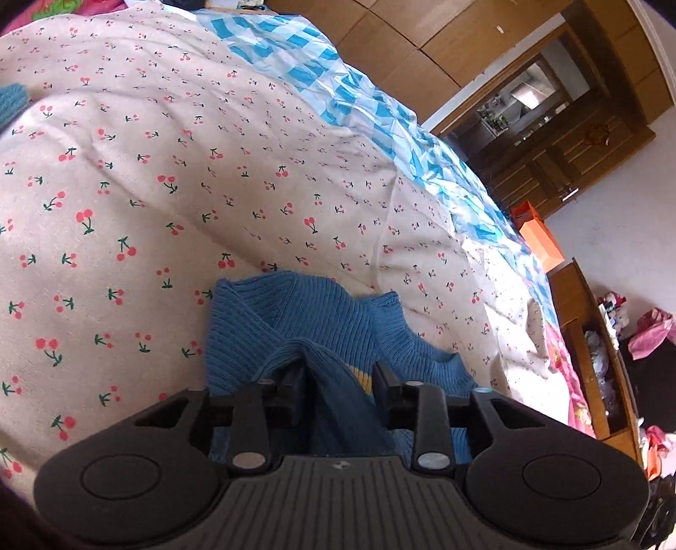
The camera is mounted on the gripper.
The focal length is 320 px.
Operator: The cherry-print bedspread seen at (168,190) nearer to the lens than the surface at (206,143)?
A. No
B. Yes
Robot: B
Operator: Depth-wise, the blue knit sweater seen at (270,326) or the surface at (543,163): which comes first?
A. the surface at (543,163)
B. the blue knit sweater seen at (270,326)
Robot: B
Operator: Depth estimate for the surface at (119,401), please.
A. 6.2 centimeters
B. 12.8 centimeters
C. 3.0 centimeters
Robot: B
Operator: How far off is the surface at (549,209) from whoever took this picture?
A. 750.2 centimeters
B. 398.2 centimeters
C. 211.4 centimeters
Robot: C
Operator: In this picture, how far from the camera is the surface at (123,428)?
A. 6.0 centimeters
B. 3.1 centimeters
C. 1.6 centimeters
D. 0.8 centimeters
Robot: A
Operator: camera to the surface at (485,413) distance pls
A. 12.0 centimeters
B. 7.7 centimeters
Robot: B
